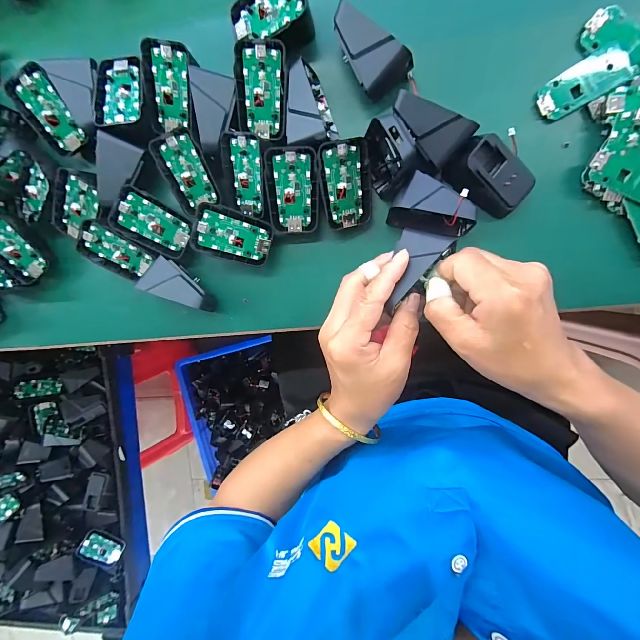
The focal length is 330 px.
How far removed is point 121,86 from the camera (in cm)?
30.1

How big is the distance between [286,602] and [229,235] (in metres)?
0.28

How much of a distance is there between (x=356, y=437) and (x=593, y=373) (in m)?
0.17

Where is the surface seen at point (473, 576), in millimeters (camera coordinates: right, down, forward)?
(86, 144, 187)

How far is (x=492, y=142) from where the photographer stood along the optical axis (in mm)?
258

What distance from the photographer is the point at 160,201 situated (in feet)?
1.02

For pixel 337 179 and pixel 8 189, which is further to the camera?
pixel 8 189

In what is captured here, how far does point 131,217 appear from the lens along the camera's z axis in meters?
0.31

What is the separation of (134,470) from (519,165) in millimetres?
771

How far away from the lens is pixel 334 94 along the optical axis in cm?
30.6

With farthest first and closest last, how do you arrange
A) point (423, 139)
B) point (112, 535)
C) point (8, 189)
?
point (112, 535) → point (8, 189) → point (423, 139)

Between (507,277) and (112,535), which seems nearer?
(507,277)

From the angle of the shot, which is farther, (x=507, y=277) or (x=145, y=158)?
(x=145, y=158)

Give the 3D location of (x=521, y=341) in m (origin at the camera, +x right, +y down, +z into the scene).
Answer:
(0.124, 0.013, 0.205)

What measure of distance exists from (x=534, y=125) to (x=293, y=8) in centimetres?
22.0

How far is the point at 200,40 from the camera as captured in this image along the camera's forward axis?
358mm

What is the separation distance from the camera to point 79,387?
0.59 meters

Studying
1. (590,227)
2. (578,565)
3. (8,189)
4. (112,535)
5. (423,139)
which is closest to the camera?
(578,565)

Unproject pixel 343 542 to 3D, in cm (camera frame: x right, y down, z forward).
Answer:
(1.6, 14.7, 22.0)

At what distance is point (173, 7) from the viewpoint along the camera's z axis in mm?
341

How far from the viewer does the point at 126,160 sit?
0.993ft

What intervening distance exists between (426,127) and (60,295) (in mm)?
415

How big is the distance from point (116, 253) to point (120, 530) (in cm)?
56.5
